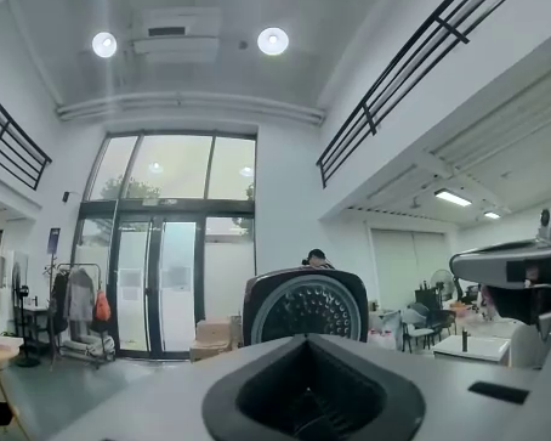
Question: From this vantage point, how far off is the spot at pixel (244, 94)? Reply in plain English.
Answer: From the lens, the spot at pixel (244, 94) is about 3705mm away.

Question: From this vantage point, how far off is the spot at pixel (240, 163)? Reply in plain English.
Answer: From the lens, the spot at pixel (240, 163) is about 3775mm away.

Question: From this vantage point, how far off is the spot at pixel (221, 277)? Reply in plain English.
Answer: From the lens, the spot at pixel (221, 277) is about 2983mm away.

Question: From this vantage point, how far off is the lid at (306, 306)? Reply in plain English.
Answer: From the lens, the lid at (306, 306) is about 320mm away.

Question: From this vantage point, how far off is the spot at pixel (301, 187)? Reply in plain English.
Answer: From the lens, the spot at pixel (301, 187) is about 3552mm away.

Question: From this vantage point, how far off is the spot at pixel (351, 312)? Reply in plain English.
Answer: From the lens, the spot at pixel (351, 312) is about 334mm away.

